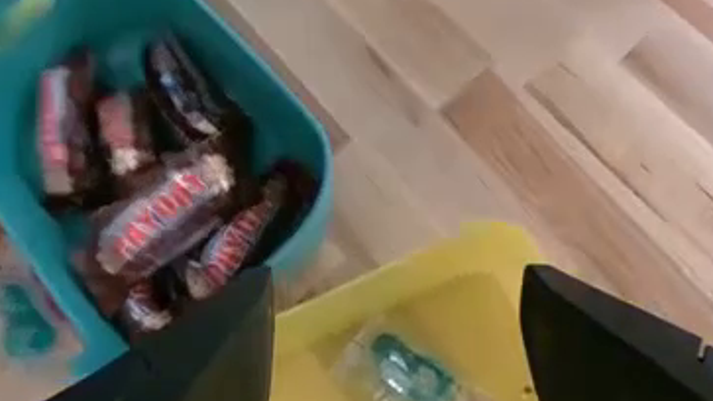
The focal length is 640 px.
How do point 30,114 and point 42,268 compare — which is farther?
point 30,114

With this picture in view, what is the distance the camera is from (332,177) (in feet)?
1.141

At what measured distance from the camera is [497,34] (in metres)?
0.357

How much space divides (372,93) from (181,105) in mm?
104

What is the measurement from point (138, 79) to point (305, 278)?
152 millimetres

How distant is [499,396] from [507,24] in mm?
200

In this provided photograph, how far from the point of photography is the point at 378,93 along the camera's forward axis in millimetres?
358

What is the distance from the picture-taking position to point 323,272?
335mm

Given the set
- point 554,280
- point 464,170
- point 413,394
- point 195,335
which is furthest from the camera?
point 464,170

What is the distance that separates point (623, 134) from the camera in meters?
0.332

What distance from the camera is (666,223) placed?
1.043ft

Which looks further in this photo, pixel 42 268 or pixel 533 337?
pixel 42 268

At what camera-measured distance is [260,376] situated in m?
0.092

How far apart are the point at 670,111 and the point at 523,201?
0.091 metres

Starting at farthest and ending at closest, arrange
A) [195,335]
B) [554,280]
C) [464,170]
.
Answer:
[464,170] → [554,280] → [195,335]

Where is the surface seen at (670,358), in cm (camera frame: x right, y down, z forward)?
(3.5, 1.8, 7.1)

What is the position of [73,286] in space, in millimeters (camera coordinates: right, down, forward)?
(-139, 42, 312)

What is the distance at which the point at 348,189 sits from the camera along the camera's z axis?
345 mm

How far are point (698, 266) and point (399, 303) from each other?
0.146m

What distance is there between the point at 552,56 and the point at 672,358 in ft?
0.994

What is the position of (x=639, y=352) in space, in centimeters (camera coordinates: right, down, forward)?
(3.2, 1.7, 7.3)

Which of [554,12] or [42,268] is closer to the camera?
[42,268]

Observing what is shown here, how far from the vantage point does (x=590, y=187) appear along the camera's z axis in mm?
328
